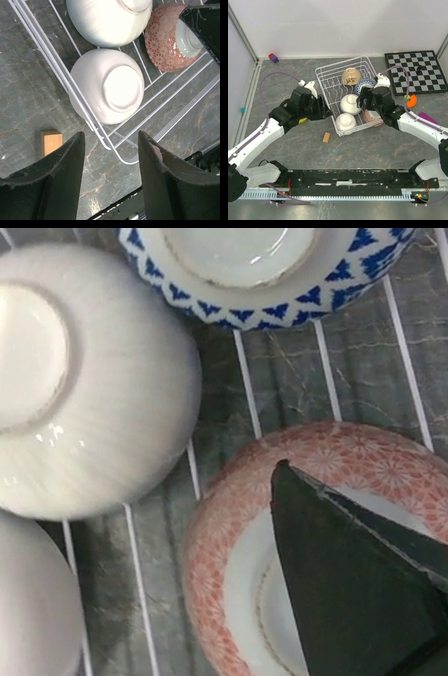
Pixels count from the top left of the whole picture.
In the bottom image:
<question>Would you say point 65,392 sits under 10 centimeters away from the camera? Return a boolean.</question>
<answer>false</answer>
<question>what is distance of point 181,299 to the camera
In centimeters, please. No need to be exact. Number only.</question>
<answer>20</answer>
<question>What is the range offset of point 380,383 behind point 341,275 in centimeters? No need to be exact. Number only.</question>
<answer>8</answer>
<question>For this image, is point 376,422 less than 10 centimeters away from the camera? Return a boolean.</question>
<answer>false</answer>
